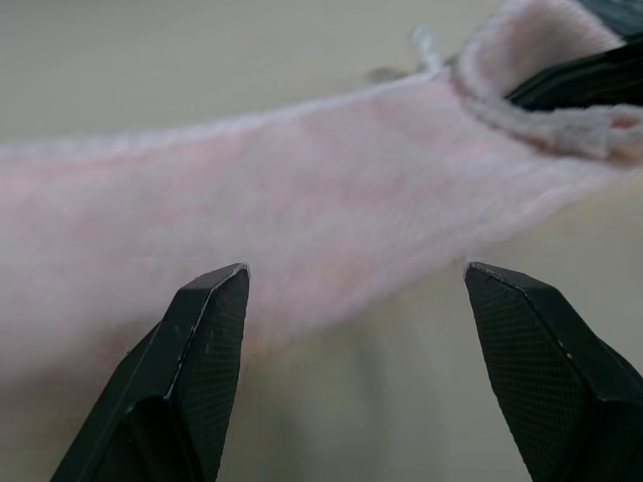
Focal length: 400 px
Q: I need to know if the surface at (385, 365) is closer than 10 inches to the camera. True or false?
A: true
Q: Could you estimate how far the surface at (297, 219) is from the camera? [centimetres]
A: Around 15.8 centimetres.
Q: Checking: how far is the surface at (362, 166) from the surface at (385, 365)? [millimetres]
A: Roughly 92 millimetres in a straight line.
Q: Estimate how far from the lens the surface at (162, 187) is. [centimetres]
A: It's 16.7 centimetres away.
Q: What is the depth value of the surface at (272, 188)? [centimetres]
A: The surface at (272, 188) sits about 16.9 centimetres away.
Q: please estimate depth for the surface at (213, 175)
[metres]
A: I'd say 0.174 metres.
